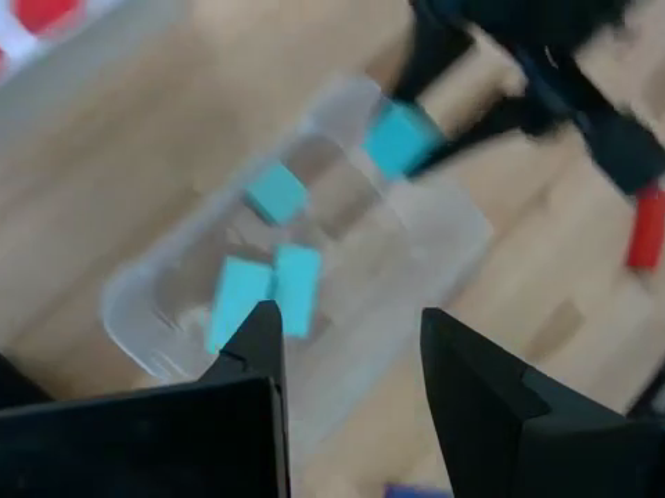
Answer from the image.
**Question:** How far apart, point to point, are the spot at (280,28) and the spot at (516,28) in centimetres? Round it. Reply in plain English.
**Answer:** About 18 cm apart.

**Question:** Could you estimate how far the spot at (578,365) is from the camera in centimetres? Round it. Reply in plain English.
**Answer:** It's 40 cm away.

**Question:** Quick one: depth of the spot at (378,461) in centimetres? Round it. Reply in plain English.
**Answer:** Estimated at 35 cm.

